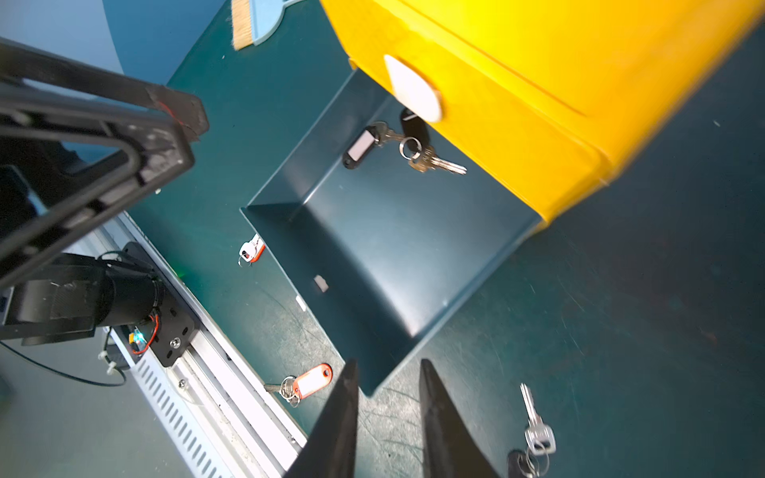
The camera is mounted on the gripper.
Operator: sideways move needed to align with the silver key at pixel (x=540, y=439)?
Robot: Estimate: 14.9 cm to the right.
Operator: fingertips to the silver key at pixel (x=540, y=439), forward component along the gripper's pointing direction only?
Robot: Still 8.3 cm.
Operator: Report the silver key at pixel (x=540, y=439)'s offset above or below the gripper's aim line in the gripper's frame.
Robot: Roughly 19.1 cm down.
